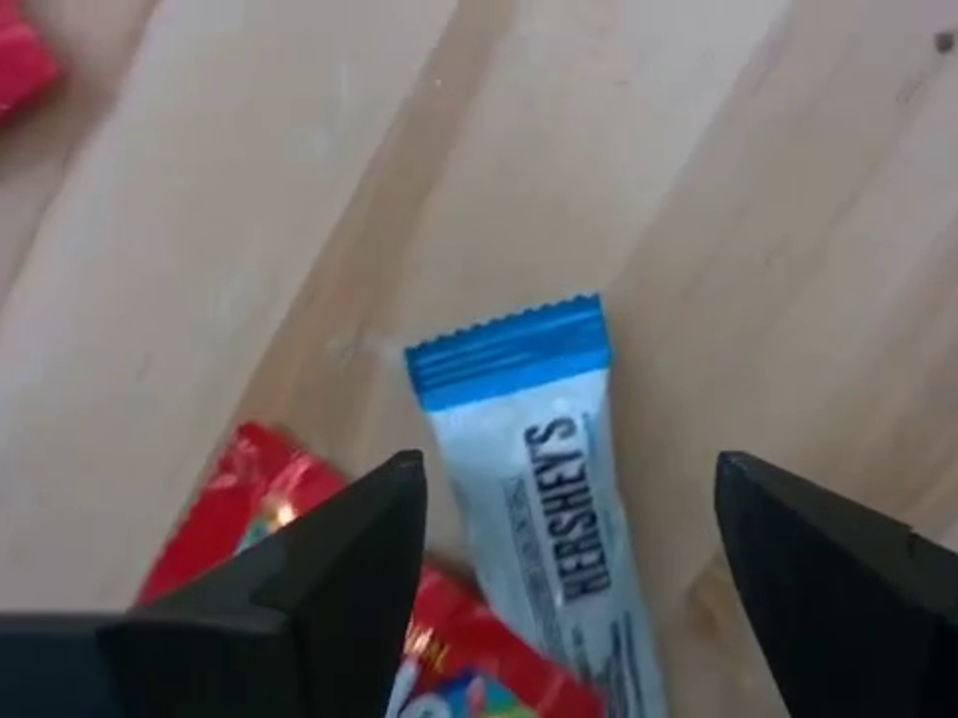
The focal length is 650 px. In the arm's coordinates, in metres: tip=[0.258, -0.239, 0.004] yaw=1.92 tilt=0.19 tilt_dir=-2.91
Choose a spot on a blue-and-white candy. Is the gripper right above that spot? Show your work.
Blue-and-white candy: pixel (539, 499)
Spot straight below the gripper: (574, 477)
Gap right in the picture ≈ -0.006 m
Gap up in the picture ≈ -0.003 m
Picture right, in the arm's axes = (cos(yaw), sin(yaw)) = (cos(1.92), sin(1.92)) = (-0.342, 0.940)
Picture up, in the arm's axes = (-sin(yaw), cos(yaw)) = (-0.940, -0.342)
Move = gap right × picture right + gap up × picture up = -0.006 × (-0.342, 0.940) + (-0.003) × (-0.940, -0.342) = (0.005, -0.005) m
Target = tip + move = (0.258, -0.239) + (0.005, -0.005) = (0.263, -0.244) m
Length of the move = √(0.005² + (-0.005)²) = 0.007 m
Lined up (within 0.02 m)? 0.007 < 0.02, so yes
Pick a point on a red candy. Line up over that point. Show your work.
Red candy: pixel (226, 515)
Spot straight below the gripper: (574, 477)
Gap right in the picture ≈ -0.062 m
Gap up in the picture ≈ -0.008 m
Picture right, in the arm's axes = (cos(yaw), sin(yaw)) = (cos(1.92), sin(1.92)) = (-0.342, 0.940)
Picture up, in the arm's axes = (-sin(yaw), cos(yaw)) = (-0.940, -0.342)
Move = gap right × picture right + gap up × picture up = -0.062 × (-0.342, 0.940) + (-0.008) × (-0.940, -0.342) = (0.029, -0.056) m
Target = tip + move = (0.258, -0.239) + (0.029, -0.056) = (0.287, -0.295) m
Length of the move = √(0.029² + (-0.056)²) = 0.063 m
Lined up before moving (within 0.02 m)? 0.063 ≥ 0.02, so no
